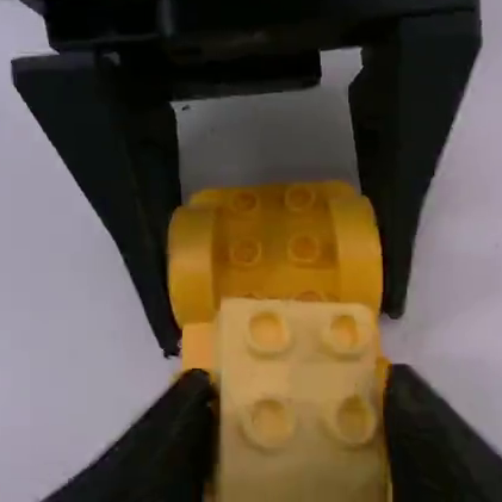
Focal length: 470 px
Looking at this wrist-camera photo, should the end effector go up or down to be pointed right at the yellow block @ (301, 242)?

Up.

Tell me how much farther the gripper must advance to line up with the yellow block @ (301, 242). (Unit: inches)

Approximately 1.7 inches.

